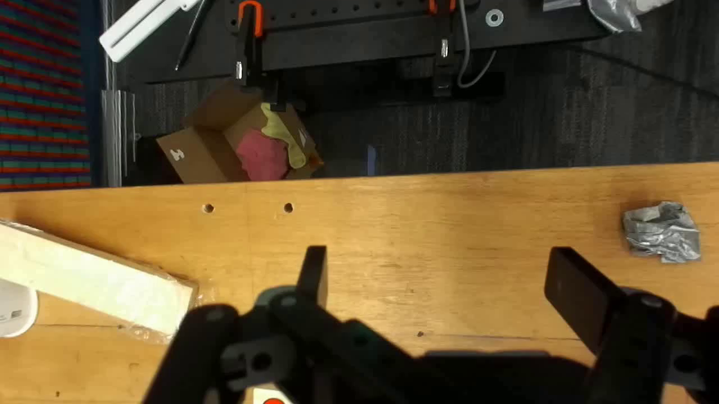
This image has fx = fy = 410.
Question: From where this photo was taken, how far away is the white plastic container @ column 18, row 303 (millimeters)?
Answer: ~432 mm

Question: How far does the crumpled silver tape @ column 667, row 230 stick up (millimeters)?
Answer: ~30 mm

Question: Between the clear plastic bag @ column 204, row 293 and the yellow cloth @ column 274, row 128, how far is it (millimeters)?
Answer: ~878 mm

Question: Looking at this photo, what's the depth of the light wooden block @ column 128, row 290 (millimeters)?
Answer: ~390 mm

